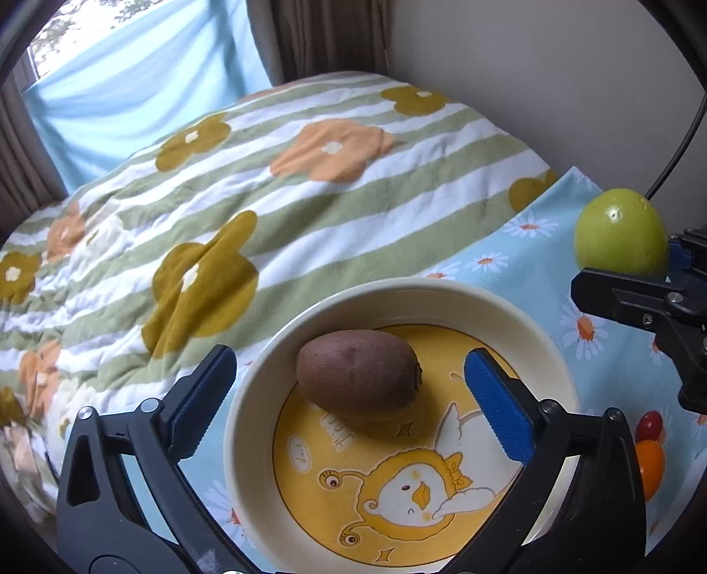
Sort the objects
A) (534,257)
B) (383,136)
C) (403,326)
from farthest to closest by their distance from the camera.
(383,136)
(534,257)
(403,326)

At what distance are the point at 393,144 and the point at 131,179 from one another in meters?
0.76

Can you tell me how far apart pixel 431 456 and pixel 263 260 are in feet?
1.21

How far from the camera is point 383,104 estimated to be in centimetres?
70.8

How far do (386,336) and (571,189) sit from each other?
31.0cm

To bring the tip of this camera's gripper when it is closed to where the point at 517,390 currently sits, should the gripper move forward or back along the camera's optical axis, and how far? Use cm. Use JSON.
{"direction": "back", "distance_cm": 5.7}

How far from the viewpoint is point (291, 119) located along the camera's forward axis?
67.1cm

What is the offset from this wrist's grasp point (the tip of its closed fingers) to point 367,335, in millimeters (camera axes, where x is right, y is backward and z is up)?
(8, -4, 2)

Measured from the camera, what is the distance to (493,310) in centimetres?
14.3

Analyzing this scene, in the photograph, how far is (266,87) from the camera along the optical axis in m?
1.06

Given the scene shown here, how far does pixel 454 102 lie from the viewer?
0.66 meters

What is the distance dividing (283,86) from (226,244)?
74.6 centimetres

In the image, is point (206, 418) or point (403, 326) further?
point (403, 326)

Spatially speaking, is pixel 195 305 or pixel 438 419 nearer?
pixel 438 419

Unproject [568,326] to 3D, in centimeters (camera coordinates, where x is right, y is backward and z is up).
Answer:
(17.3, -16.2, -4.6)

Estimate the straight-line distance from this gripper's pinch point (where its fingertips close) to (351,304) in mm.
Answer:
25

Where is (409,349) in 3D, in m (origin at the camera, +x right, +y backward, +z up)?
(0.030, -0.134, -0.041)

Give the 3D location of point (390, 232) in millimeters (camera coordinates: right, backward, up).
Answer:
(66, -459, 64)

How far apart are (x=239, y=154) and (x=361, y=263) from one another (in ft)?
1.47

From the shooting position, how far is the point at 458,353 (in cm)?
15.5

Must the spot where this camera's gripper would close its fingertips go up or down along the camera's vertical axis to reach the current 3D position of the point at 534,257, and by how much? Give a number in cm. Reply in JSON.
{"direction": "up", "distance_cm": 4.5}

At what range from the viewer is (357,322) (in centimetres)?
15.4

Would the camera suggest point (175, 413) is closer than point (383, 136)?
Yes

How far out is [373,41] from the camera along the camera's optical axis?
35.15 inches

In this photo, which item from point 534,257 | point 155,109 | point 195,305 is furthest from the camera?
point 155,109

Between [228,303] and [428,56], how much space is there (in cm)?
109.5

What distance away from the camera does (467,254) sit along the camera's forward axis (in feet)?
0.79
